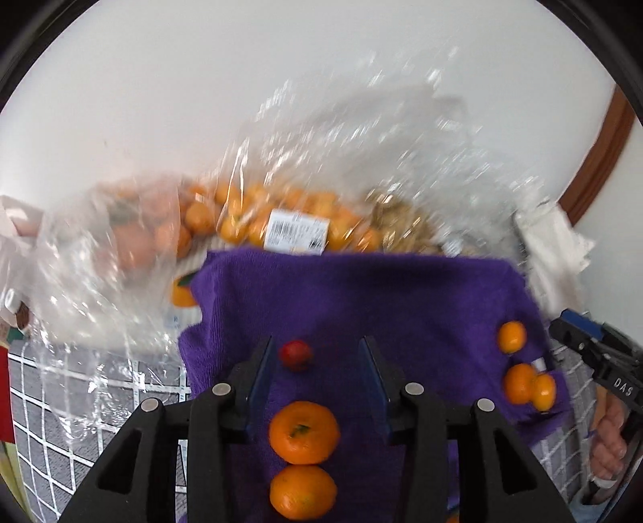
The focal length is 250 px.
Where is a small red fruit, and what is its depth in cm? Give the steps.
Position in the image: (295, 355)
Edge pixels: (282, 346), (309, 363)
Size in pixels = √((309 - 282)² + (363 - 346)²) = 32 px
Actual size ≈ 2.3 cm
Depth = focal length × actual size / size in pixels = 250 × 2.3 / 32 = 18.0 cm
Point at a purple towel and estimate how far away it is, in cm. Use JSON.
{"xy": [434, 315], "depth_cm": 22.1}
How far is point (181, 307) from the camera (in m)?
0.193
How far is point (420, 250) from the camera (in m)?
0.243
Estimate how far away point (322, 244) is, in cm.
23.2
